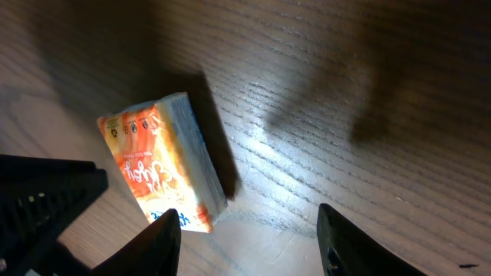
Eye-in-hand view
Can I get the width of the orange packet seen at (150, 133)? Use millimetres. 47
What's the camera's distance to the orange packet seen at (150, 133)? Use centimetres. 11.8
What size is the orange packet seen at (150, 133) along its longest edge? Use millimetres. 70
